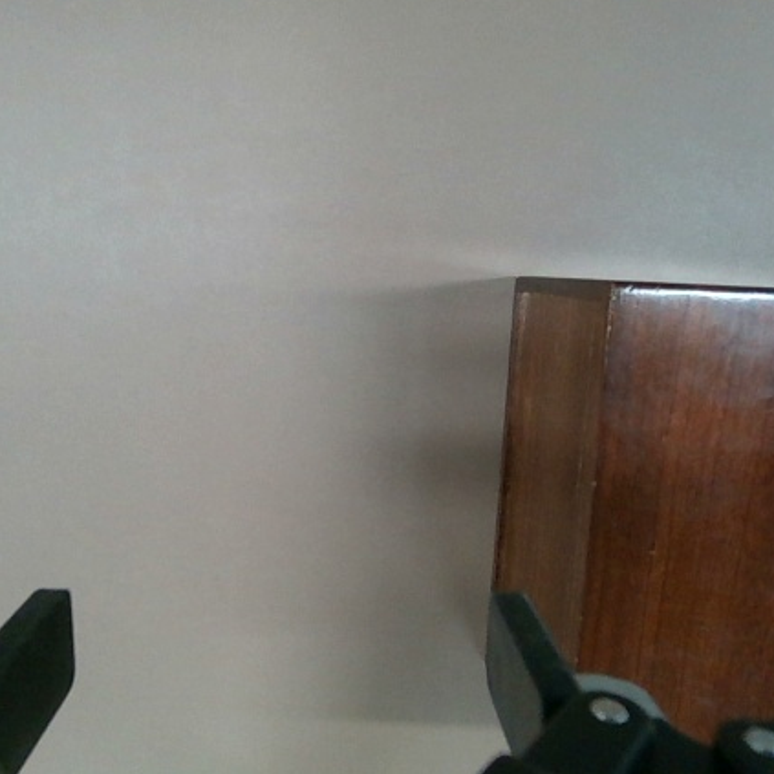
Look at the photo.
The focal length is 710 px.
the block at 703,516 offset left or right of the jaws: right by 22.3 cm
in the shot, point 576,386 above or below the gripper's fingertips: above
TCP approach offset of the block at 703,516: 22.9 cm
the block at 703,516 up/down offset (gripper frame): down by 4.6 cm
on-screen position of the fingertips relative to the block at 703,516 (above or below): below
